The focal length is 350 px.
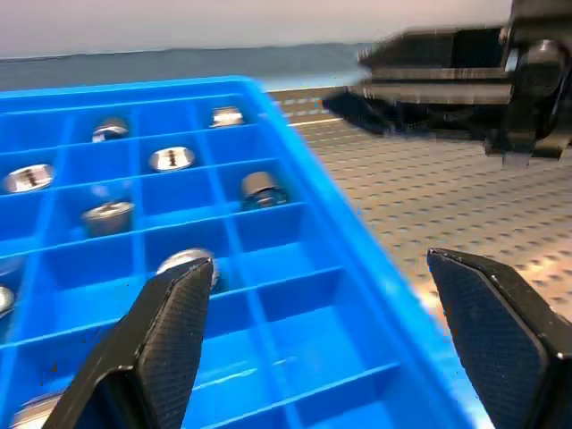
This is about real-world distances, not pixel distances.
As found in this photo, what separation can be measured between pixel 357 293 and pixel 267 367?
0.06 m

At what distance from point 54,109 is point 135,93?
0.202 feet

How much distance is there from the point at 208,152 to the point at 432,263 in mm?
206

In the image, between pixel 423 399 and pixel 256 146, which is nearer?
pixel 423 399

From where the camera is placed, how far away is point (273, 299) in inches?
7.29

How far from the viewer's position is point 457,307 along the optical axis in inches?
3.53

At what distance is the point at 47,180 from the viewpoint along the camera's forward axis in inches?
9.38

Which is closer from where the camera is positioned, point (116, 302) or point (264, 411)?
point (264, 411)

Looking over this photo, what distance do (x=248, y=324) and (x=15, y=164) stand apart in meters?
0.20

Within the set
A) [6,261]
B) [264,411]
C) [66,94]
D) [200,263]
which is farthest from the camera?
[66,94]

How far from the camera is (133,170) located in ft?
0.84

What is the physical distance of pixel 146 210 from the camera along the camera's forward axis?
9.67 inches

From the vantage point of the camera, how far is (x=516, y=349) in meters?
0.07

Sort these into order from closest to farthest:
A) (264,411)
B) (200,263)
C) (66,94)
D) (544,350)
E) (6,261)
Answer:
(544,350) → (200,263) → (264,411) → (6,261) → (66,94)

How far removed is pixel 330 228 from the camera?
0.20 m

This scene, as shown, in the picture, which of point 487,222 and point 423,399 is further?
point 487,222

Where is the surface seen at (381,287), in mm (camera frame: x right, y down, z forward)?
(44, 33, 161)

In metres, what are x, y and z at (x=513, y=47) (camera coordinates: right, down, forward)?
(0.092, -0.069, 0.141)

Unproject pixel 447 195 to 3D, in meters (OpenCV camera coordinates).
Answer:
(0.151, -0.020, 0.329)

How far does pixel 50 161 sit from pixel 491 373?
281 mm

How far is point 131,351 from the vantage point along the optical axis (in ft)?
0.20

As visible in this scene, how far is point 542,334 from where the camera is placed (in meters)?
0.06

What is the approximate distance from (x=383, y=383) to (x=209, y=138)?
0.22 m
